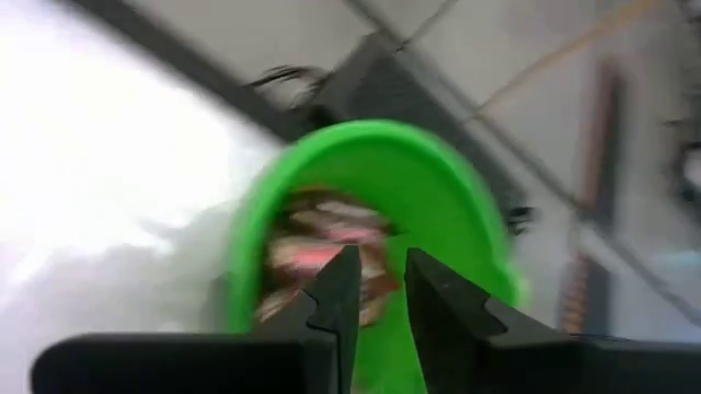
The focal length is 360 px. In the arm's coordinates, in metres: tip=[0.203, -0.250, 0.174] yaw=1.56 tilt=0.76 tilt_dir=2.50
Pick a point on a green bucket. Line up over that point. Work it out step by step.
Green bucket: pixel (376, 159)
Where the gripper would land: (244, 271)
Offset right in the image ≈ 0.046 m
Offset up in the image ≈ 0.064 m
Image right, in the arm's axes = (cos(yaw), sin(yaw)) = (cos(1.56), sin(1.56)) = (0.011, 1.000)
Image up, in the arm's axes = (-sin(yaw), cos(yaw)) = (-1.000, 0.011)
Move = offset right × image right + offset up × image up = 0.046 × (0.011, 1.000) + 0.064 × (-1.000, 0.011) = (-0.063, 0.047) m
Target = tip + move = (0.203, -0.250) + (-0.063, 0.047) = (0.140, -0.203) m
Distance to move = √((-0.063)² + 0.047²) = 0.079 m
Lined up already (within 0.02 m)? 0.079 ≥ 0.02, so no
